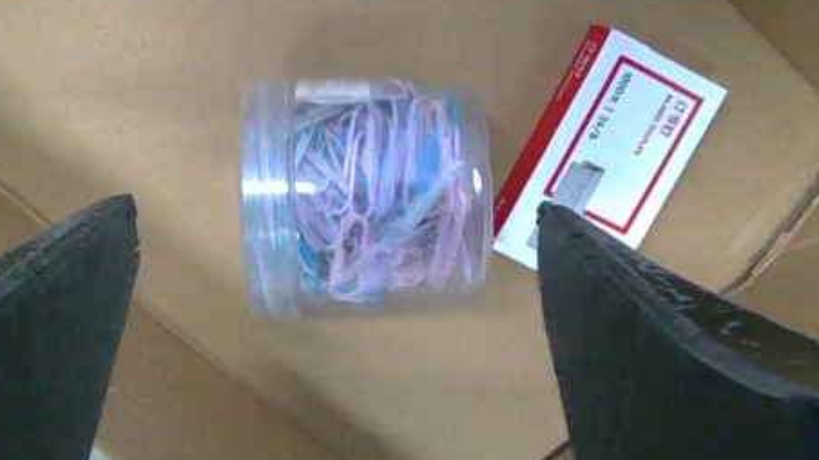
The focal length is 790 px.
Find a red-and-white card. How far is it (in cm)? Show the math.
Pixel: (611, 129)
Edges: (536, 127), (665, 201)
Size in the image = sqrt((665 - 536)^2 + (201 - 127)^2) = 149 px
Real size: about 4.1 cm
Distance = focal length * real size / size in the image = 790 * 4.1 / 149 = 21.7 cm
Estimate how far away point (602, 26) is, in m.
0.21
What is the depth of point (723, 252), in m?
0.23
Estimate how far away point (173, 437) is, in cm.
19.2
